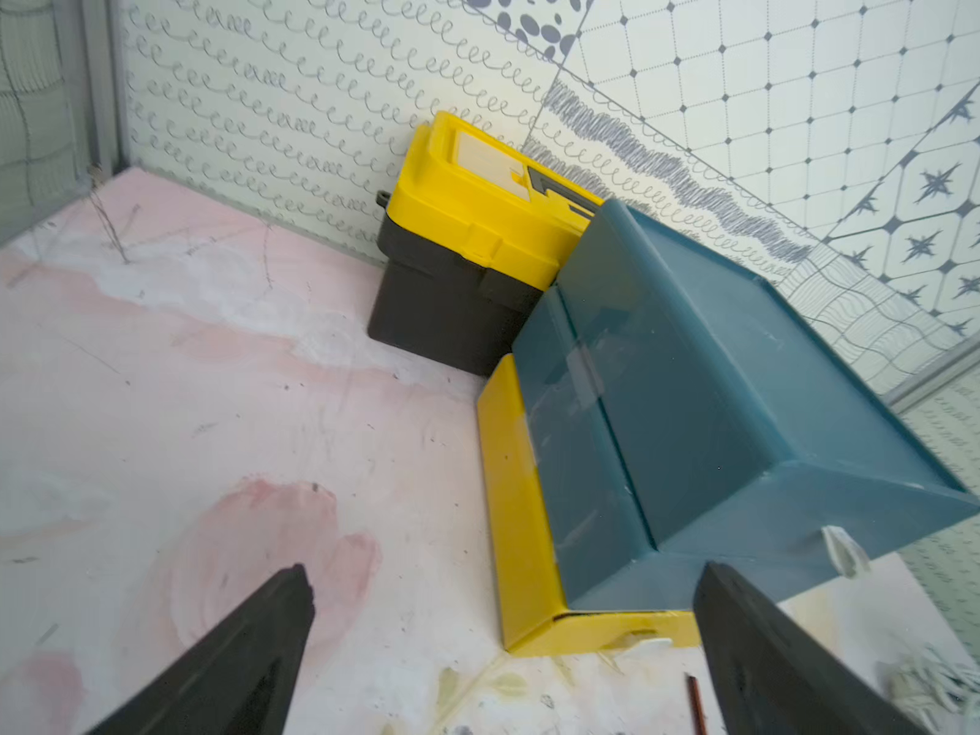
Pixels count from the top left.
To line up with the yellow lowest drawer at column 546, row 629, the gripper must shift right.
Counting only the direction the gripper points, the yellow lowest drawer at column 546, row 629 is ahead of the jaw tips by 9.1cm.
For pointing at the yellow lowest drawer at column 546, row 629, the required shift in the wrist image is down.
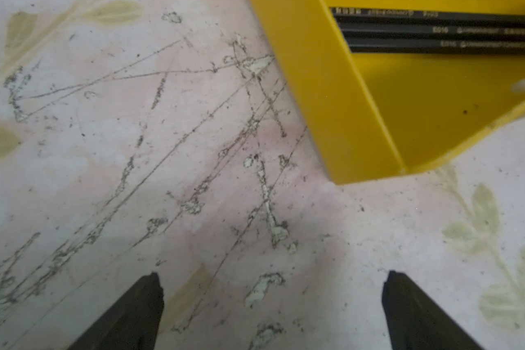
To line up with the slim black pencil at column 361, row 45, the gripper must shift right.
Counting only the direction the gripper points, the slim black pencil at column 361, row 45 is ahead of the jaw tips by 8.2cm.
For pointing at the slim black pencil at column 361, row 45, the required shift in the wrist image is up.
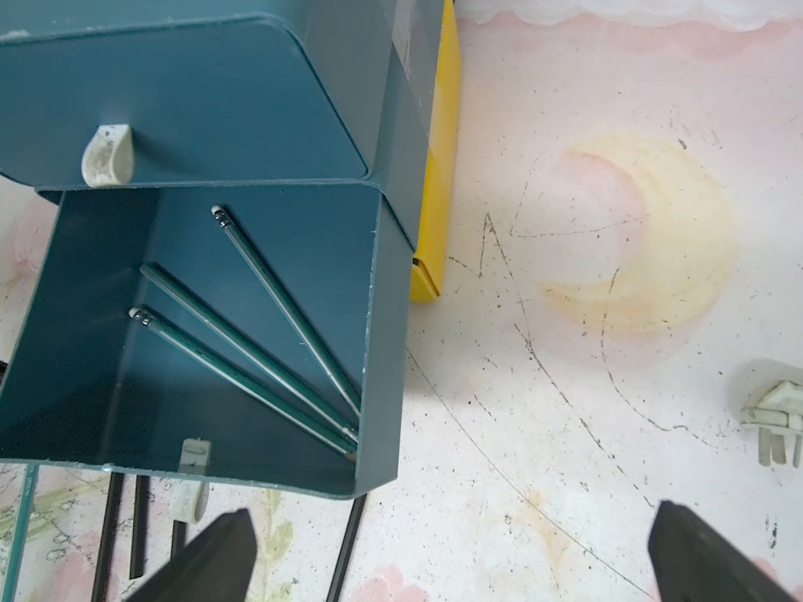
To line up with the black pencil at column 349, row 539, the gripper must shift left.
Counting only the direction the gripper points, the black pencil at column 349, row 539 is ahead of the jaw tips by 11.7cm.
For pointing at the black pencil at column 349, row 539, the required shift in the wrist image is down.
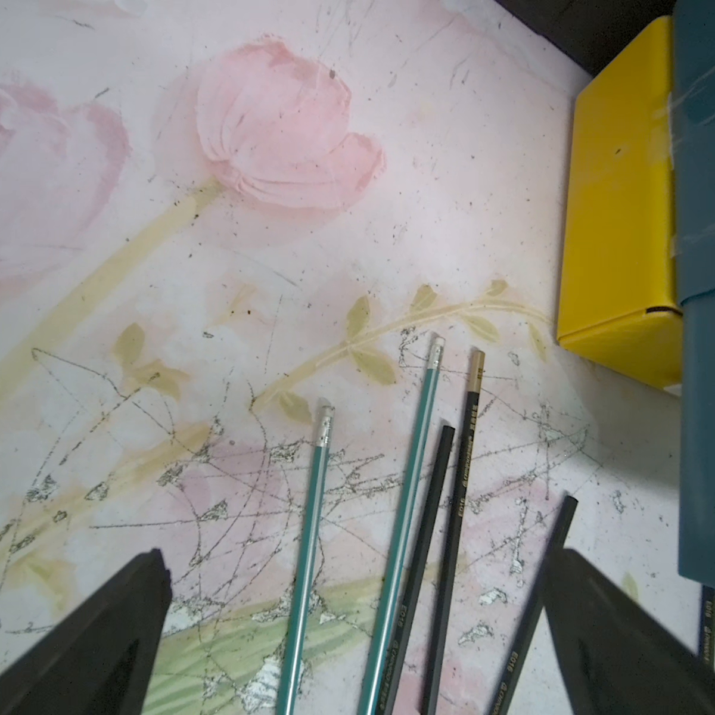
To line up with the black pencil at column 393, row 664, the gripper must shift right.
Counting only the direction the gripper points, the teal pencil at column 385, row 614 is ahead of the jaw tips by 5.7cm.
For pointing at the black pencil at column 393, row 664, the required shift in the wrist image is down.
